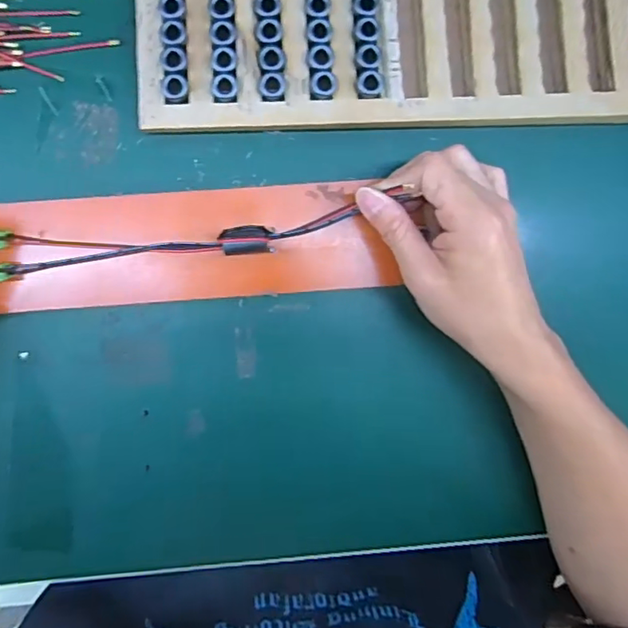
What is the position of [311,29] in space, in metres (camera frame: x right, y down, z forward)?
(-0.002, -0.183, 0.333)

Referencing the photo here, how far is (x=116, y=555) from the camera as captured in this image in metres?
0.383

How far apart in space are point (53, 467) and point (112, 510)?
4.7 centimetres

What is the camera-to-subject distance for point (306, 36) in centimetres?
33.6

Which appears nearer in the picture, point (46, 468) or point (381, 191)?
point (381, 191)

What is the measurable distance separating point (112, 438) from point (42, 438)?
0.149 feet

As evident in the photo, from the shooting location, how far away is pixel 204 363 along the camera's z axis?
1.239 feet

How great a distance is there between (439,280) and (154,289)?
17.8cm

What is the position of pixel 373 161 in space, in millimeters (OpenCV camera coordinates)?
(40, -107, 378)

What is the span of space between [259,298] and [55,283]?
132mm

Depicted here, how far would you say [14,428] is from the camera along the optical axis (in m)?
0.365

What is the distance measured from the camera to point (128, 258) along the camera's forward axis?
0.349 m

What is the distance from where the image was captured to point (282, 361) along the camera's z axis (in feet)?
1.263

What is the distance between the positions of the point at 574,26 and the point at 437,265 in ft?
0.630

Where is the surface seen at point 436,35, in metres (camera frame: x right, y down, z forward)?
(0.081, -0.185, 0.350)

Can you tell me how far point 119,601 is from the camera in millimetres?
393

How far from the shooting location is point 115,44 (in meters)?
0.345

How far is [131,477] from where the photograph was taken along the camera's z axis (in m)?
0.380

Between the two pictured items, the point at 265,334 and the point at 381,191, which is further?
the point at 265,334

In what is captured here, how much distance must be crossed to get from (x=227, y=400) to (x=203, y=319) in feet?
0.183
